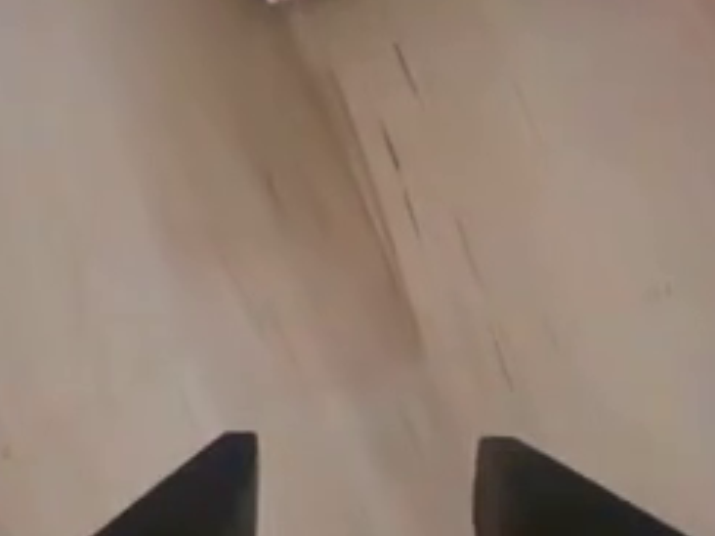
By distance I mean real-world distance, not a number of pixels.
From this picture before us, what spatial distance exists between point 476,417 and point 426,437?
1.1cm

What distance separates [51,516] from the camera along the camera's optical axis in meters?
0.187

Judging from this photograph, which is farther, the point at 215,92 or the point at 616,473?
the point at 215,92

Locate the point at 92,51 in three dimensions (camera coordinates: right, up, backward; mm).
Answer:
(-63, 51, -224)

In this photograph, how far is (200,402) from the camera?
196 mm

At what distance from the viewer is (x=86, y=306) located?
7.97 inches

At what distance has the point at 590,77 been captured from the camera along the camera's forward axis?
0.224 meters

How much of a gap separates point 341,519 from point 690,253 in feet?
0.308

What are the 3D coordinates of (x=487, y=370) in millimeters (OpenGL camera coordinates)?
(27, -21, -200)

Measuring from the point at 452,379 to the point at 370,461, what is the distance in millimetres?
24

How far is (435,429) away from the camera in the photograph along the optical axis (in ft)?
0.641

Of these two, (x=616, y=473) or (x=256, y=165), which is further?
(x=256, y=165)

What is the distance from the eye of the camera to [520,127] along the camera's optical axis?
0.219 meters

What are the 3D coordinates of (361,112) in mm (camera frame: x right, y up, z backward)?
(1, 35, -219)

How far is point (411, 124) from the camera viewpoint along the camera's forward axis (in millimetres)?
219

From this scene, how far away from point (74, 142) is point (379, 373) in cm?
8.8

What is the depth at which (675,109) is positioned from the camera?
0.221 metres

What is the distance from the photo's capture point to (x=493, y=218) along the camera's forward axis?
0.693ft

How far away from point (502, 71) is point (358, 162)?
4.0cm

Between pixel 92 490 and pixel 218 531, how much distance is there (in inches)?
4.80
